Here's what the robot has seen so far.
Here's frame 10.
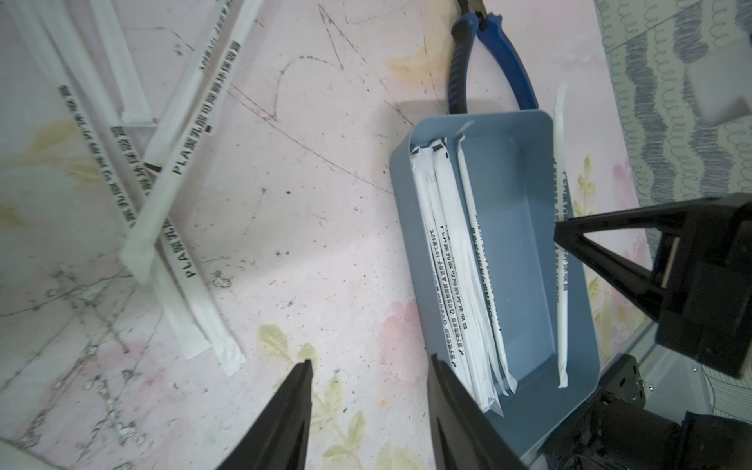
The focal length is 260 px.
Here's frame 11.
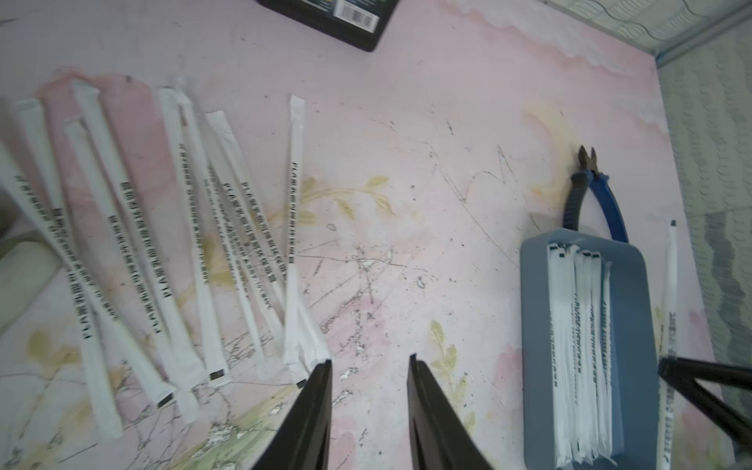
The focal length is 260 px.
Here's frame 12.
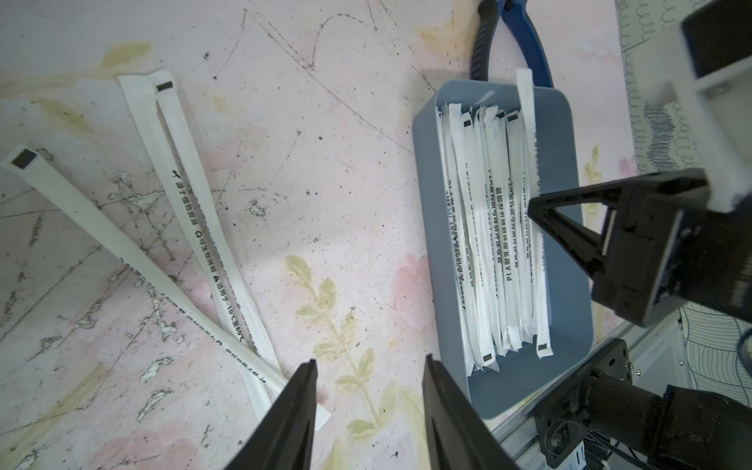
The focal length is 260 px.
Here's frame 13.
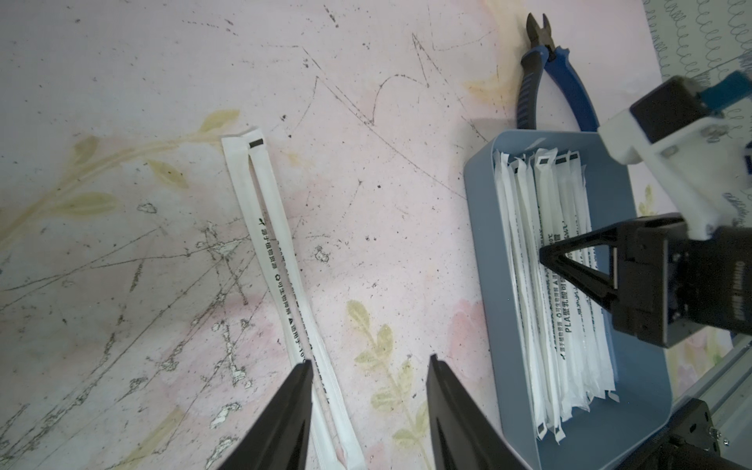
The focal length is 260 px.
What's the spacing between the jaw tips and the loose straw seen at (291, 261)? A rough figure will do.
The loose straw seen at (291, 261) sits 0.11m from the gripper's fingertips.
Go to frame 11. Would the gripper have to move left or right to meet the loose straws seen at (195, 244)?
Relative to the gripper, the loose straws seen at (195, 244) is on the left.
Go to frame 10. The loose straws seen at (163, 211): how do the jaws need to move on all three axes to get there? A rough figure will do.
The hand-frame displacement from the fingertips to the loose straws seen at (163, 211) is 0.13m left, 0.02m up and 0.09m forward.
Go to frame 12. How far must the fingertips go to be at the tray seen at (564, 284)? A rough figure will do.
The tray seen at (564, 284) lies roughly 0.31m from the fingertips.
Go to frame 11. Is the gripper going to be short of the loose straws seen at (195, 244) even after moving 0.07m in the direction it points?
Yes.
